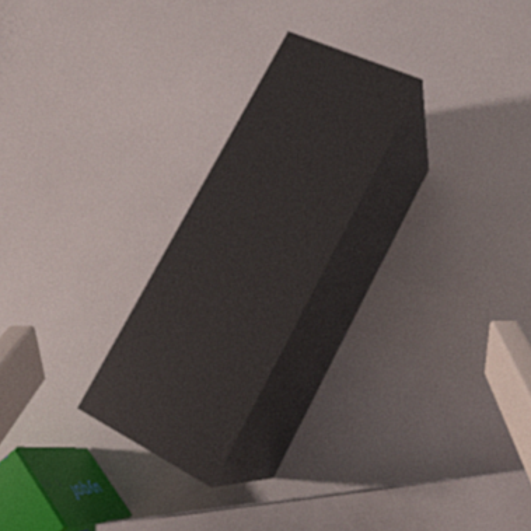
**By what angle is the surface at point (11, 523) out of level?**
about 0°

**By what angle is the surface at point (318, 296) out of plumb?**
about 1°

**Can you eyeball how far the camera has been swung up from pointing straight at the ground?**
about 22°

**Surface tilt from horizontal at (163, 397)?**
about 0°

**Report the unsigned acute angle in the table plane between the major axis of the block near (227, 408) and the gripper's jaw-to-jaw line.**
about 62°

